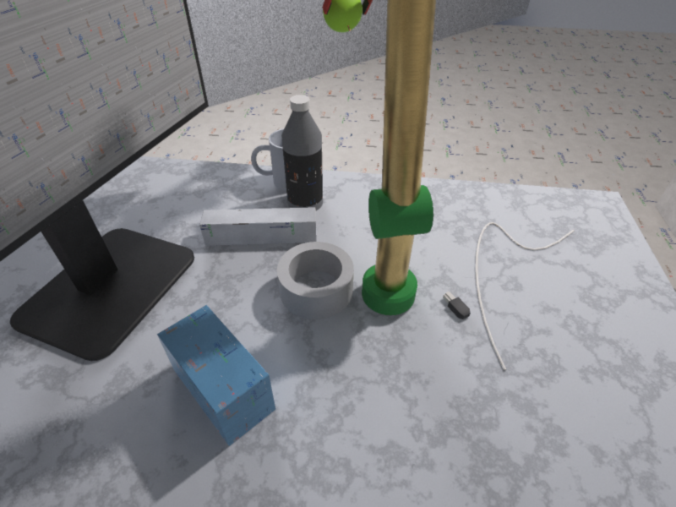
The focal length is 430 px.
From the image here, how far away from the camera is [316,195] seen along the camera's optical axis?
0.760m

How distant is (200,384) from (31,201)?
0.286 m

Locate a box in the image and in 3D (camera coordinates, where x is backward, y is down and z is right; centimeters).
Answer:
[219,373], at (-45.9, 12.6, -12.6)

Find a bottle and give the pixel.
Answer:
[302,156]

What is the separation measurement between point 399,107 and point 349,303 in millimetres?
294

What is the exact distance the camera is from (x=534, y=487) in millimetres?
455

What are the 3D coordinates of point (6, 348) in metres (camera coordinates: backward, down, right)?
(-0.571, 0.125, -0.437)

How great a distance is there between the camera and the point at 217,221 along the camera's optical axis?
688mm

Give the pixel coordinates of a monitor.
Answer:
[76,139]

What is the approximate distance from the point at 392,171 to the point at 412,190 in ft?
0.108

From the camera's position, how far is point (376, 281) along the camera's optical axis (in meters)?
0.605

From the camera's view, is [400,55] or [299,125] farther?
[299,125]

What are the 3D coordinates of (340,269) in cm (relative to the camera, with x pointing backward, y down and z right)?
(-63.7, 2.3, 0.3)

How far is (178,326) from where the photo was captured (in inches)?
19.73

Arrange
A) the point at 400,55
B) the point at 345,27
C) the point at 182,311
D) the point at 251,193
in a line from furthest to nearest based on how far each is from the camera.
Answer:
the point at 251,193 → the point at 345,27 → the point at 182,311 → the point at 400,55

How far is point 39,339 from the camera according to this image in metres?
0.574

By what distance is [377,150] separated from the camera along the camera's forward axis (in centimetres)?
270.4

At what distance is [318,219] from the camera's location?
76.6cm

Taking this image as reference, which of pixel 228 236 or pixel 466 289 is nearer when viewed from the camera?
pixel 466 289

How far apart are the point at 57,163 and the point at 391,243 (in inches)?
16.06
